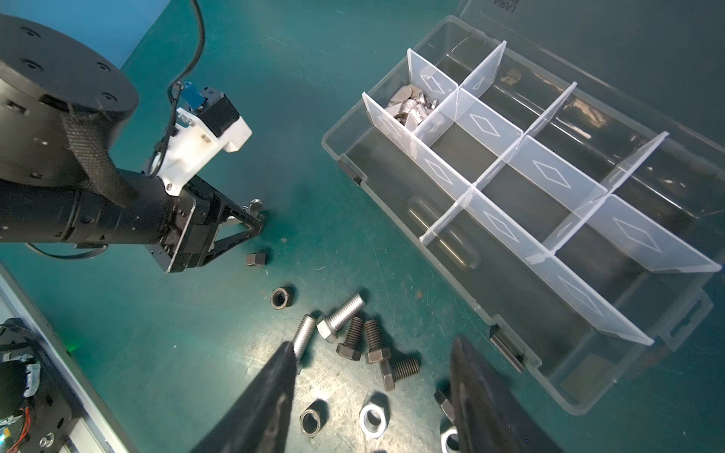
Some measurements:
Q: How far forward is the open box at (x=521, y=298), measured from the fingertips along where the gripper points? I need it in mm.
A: 117 millimetres
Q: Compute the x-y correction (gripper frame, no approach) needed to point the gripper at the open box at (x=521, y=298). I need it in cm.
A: right 14.6 centimetres, down 7.9 centimetres
